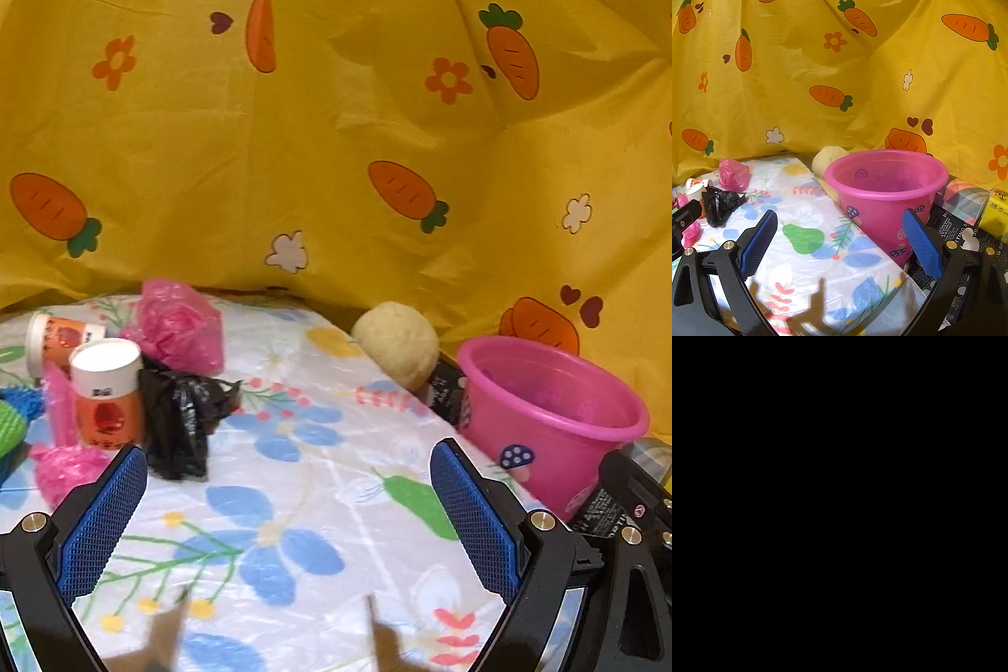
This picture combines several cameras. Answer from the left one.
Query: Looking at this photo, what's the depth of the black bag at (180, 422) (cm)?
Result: 23.9 cm
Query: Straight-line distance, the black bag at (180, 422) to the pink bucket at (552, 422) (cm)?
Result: 28.6 cm
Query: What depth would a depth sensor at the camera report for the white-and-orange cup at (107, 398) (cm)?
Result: 20.7 cm
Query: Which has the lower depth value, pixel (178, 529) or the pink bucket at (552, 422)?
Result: Pixel (178, 529)
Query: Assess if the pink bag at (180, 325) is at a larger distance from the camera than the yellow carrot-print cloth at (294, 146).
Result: No
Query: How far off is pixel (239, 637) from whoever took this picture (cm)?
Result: 13.6 cm
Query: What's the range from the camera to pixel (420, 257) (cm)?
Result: 66.0 cm
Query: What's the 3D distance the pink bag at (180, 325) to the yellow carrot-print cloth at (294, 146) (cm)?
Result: 28.6 cm
